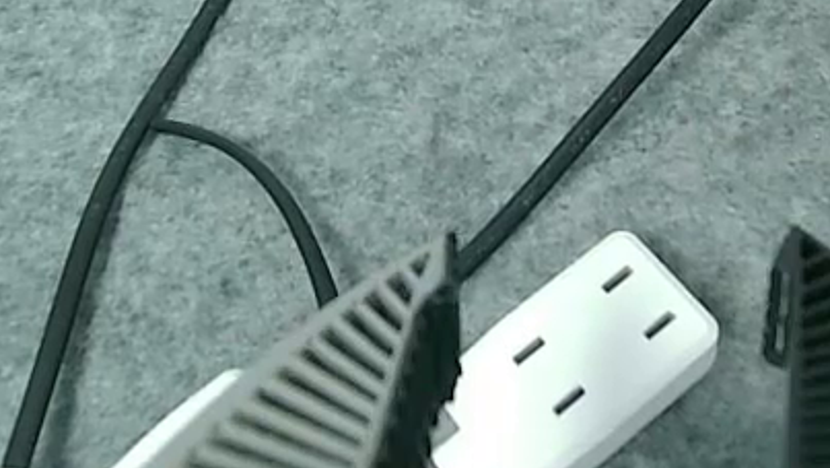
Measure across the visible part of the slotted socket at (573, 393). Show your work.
True size ≈ 3.3 cm
Edge pixels: (506, 314), (620, 448)
Apparent size = sqrt((620 - 506)^2 + (448 - 314)^2) = 176 px
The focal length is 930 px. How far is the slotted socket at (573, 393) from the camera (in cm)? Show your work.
Depth = focal length * true size / apparent size = 930 * 3.3 / 176 = 17.4 cm
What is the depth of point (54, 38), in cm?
25.7
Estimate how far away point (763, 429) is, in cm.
18.2
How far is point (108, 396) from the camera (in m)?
0.201
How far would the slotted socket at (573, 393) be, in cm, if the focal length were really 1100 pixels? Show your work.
Depth = focal length * true size / apparent size = 1100 * 3.3 / 176 = 20.6 cm
